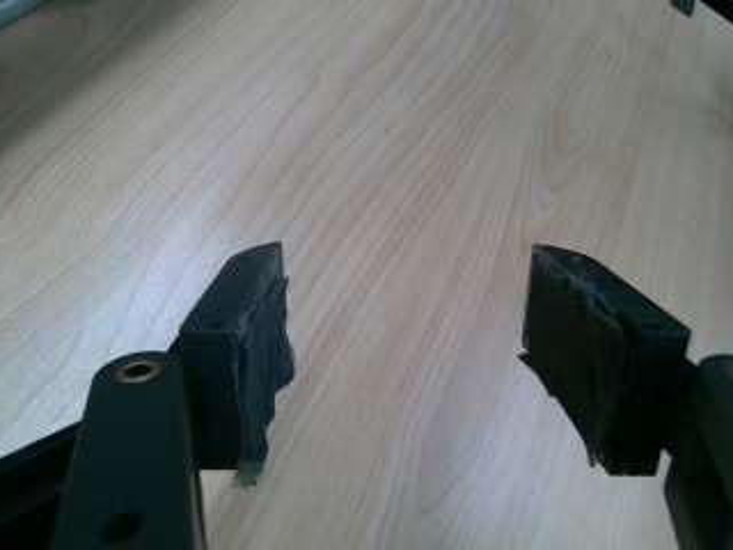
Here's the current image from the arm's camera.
Operator: Tell me how far into the scene the point at [695, 486] sits, measured from the camera.
Robot: 6.8 cm
Operator: Checking: how far is the point at [587, 319] from my camera right now?
Robot: 8.3 cm
Operator: What's the distance from my viewpoint to the point at [695, 101]?
Robot: 35.4 cm
Operator: What's the camera's distance to the point at [674, 163]?
Robot: 31.3 cm
